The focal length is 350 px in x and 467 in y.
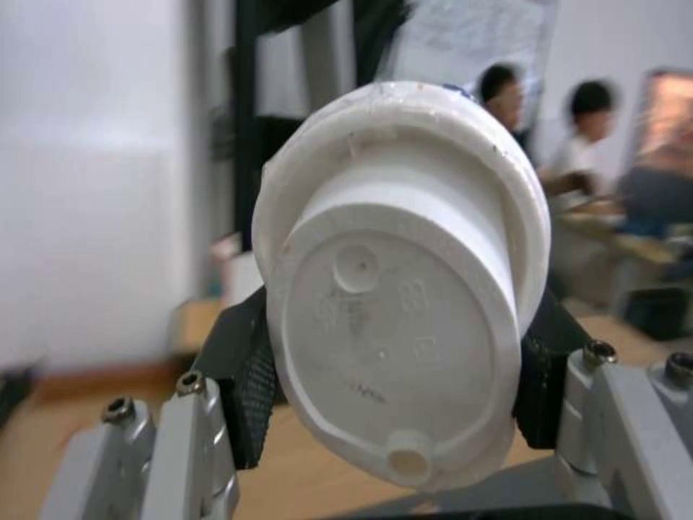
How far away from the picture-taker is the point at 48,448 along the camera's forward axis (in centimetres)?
38.0

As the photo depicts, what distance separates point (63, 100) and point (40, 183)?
0.08 m

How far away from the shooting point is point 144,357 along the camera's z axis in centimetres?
49.5

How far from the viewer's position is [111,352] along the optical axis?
1.566ft

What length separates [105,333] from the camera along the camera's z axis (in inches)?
18.35

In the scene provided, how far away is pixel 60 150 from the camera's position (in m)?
0.41

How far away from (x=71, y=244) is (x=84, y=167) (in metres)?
0.07

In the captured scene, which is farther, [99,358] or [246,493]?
[99,358]

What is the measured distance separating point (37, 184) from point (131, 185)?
0.311 feet

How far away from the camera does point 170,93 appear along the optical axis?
460mm

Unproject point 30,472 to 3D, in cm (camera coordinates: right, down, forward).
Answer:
(-31.9, 15.9, 35.6)

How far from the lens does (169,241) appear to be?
483mm

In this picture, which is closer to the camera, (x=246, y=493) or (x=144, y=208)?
(x=246, y=493)

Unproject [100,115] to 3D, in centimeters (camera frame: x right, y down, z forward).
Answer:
(-29.9, -13.7, 42.8)

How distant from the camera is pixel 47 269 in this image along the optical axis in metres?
0.42

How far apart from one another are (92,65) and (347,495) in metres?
0.48

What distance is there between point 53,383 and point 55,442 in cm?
8.9

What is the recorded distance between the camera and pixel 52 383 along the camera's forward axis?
17.61 inches

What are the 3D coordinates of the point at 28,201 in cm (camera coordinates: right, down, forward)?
(-36.8, -5.4, 40.6)

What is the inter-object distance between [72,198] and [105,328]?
0.13 metres
